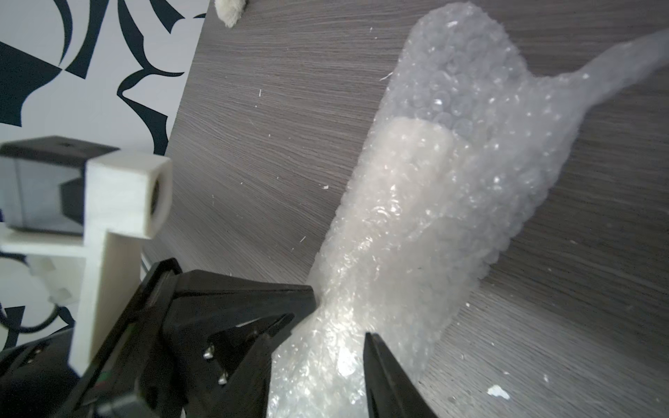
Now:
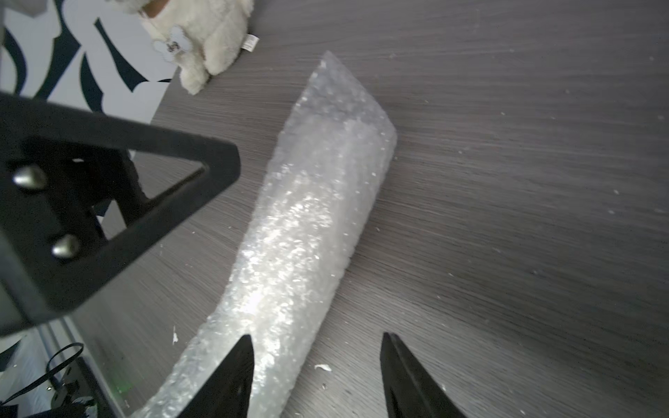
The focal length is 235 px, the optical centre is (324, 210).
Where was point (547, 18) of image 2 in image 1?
out of view
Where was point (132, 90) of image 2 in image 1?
[169, 30]
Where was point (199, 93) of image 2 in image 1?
[236, 24]
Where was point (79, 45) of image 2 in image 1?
out of view
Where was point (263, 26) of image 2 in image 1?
out of view
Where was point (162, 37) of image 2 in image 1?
out of view
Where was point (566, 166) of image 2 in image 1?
out of view
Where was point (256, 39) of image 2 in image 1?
out of view
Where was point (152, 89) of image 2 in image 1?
[188, 27]
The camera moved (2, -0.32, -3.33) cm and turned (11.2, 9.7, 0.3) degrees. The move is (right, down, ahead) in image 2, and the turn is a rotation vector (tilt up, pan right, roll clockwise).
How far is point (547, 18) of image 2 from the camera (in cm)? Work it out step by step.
Same point in image 1: out of view, so can't triangulate
Estimated depth ≈ 20.7 cm
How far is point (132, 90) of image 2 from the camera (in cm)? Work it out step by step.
Same point in image 1: (169, 30)
Lens distortion: small, but non-square pixels can throw off triangulation
Estimated depth ≈ 50.2 cm
